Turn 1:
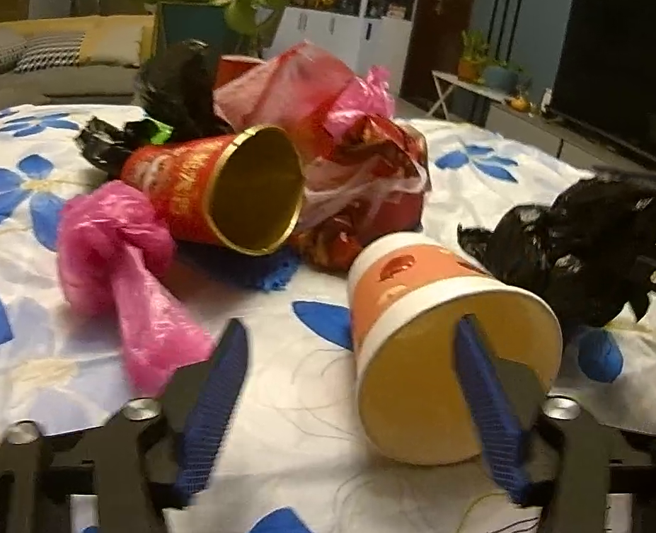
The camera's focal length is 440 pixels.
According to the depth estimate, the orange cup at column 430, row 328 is 12 cm from the camera.
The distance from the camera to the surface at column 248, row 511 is 12 cm.
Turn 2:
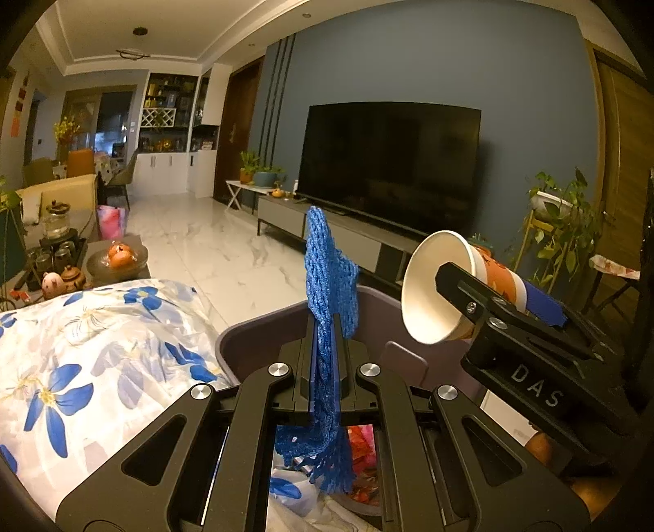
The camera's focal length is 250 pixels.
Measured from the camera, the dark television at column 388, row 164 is 151 cm away.
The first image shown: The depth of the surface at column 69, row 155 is 28 cm.
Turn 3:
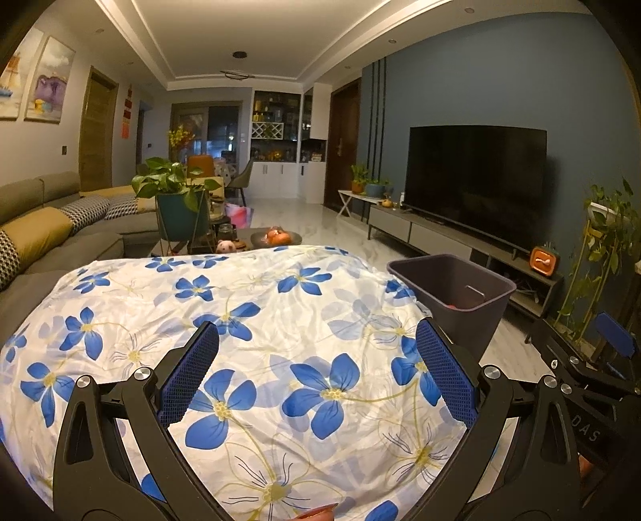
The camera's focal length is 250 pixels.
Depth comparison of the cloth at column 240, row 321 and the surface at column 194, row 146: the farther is the surface at column 194, row 146.
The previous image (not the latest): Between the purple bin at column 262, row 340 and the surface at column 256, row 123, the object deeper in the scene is the surface at column 256, row 123.
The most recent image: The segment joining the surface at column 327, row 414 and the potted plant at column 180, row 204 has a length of 66 cm.
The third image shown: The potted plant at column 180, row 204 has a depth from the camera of 62 cm.
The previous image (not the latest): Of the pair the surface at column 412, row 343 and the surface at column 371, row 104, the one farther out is the surface at column 371, row 104.
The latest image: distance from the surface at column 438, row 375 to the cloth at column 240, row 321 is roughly 30 cm
